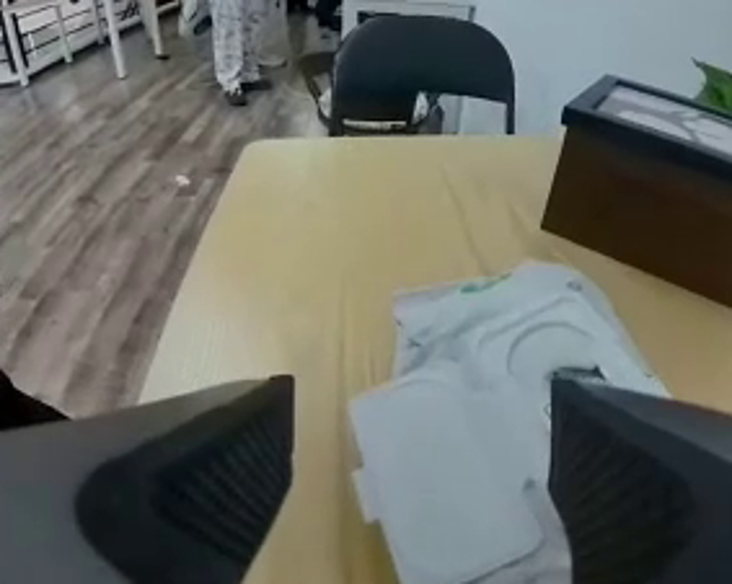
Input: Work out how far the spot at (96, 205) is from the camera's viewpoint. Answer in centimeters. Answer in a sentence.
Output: The camera is separated from the spot at (96, 205) by 157.1 centimeters.
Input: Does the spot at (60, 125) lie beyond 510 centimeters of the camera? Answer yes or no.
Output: No.
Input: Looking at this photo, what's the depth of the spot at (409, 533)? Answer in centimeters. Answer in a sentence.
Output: The spot at (409, 533) sits 14.6 centimeters from the camera.
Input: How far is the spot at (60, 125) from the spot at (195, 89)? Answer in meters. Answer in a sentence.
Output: The direct distance between the spot at (60, 125) and the spot at (195, 89) works out to 0.988 meters.
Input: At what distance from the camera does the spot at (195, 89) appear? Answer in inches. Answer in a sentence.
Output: The spot at (195, 89) is at a depth of 100.8 inches.
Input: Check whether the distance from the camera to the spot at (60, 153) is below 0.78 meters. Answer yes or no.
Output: No.
